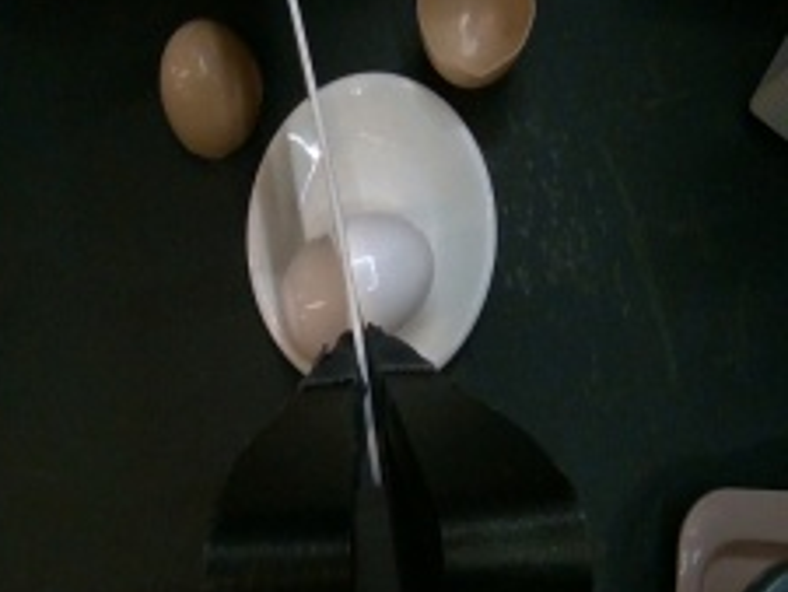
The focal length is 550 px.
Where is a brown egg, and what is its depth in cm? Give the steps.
Location: (208, 89)
Edges: (159, 89), (260, 89)
Span in pixels = 260 - 159 = 101 px
Physical span ≈ 4.2 cm
Depth = focal length · physical span / span in pixels = 550 · 4.2 / 101 = 22.9 cm
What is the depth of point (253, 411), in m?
0.230
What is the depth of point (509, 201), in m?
0.226
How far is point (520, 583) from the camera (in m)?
0.071
